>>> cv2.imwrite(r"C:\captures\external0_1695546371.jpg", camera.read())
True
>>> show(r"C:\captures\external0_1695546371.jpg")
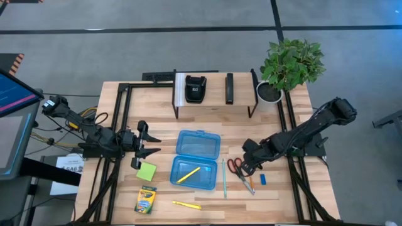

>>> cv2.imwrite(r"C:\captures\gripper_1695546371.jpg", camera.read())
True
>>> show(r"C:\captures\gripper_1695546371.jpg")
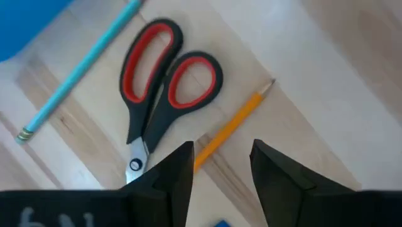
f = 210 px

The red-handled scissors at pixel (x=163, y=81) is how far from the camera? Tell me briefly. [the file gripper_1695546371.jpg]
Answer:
Approximately 6.2 inches.
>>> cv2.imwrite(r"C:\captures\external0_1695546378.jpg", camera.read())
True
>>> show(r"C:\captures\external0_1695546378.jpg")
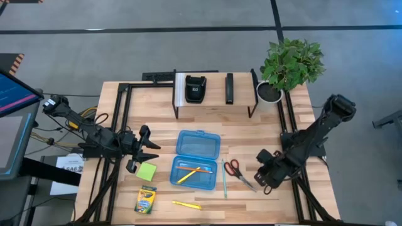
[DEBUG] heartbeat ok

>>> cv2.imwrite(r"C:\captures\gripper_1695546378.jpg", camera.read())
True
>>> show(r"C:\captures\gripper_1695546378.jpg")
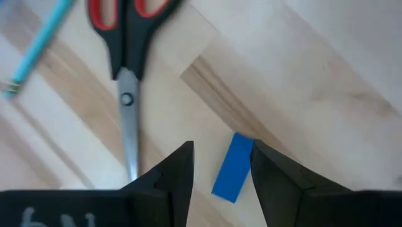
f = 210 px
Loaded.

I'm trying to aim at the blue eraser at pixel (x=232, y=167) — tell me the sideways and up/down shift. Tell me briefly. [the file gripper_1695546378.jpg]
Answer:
Jog 0.4 inches to the right and 1.3 inches down.
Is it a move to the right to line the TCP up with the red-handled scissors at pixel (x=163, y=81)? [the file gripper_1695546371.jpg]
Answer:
No.
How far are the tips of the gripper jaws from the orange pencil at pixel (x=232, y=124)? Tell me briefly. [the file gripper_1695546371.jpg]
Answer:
Estimated at 1.8 inches.
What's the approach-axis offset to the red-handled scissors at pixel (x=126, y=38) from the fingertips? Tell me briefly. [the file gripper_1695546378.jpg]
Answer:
About 2.6 inches, forward only.
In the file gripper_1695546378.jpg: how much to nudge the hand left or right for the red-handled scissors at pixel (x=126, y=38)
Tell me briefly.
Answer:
Roughly 2.7 inches to the left for the red-handled scissors at pixel (x=126, y=38).
